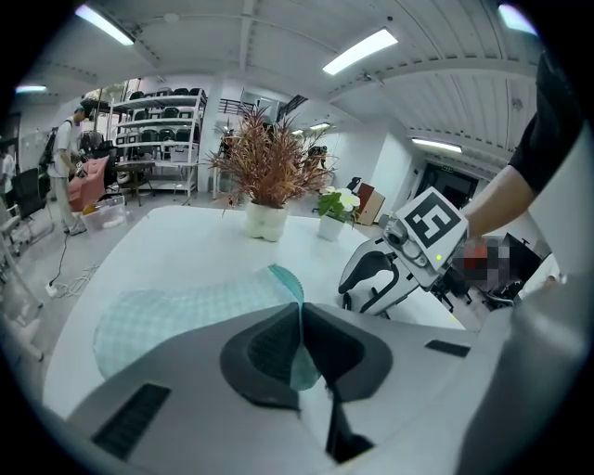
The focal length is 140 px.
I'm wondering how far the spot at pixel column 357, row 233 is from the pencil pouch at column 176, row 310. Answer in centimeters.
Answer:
57 cm
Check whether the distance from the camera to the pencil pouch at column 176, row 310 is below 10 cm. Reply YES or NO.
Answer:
NO
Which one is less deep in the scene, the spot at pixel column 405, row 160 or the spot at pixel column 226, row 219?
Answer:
the spot at pixel column 226, row 219
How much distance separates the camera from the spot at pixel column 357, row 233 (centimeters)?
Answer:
53 cm
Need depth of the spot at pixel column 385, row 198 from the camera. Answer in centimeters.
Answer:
338 cm
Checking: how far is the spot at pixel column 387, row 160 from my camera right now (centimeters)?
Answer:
278 cm
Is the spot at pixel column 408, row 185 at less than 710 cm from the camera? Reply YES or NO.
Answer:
YES
